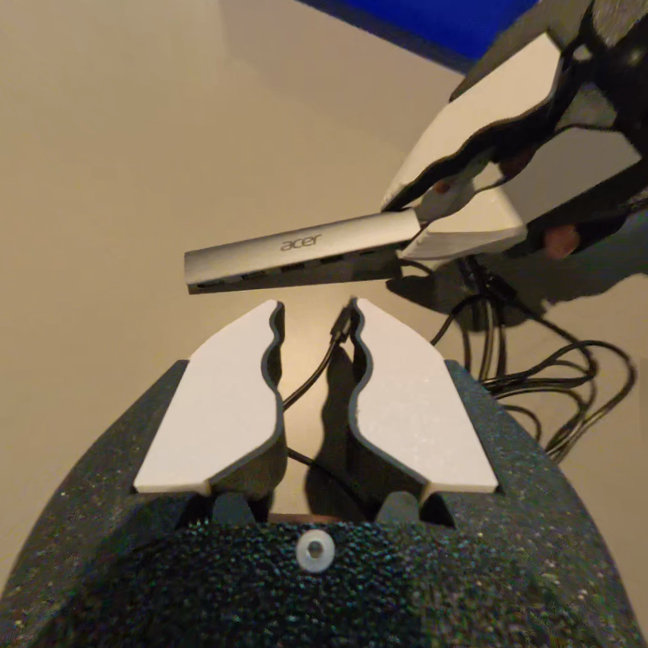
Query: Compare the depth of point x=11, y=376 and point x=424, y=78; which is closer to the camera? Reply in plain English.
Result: Of point x=11, y=376 and point x=424, y=78, the one in front from the camera's view is point x=11, y=376.
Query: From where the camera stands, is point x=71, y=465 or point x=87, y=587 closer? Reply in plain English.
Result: Of point x=71, y=465 and point x=87, y=587, nearest the camera position is point x=87, y=587.
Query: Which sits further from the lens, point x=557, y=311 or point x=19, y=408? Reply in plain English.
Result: Of point x=19, y=408 and point x=557, y=311, the camera is farther from point x=557, y=311.
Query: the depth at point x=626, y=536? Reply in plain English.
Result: The z-distance from the camera to point x=626, y=536 is 16.0 cm.
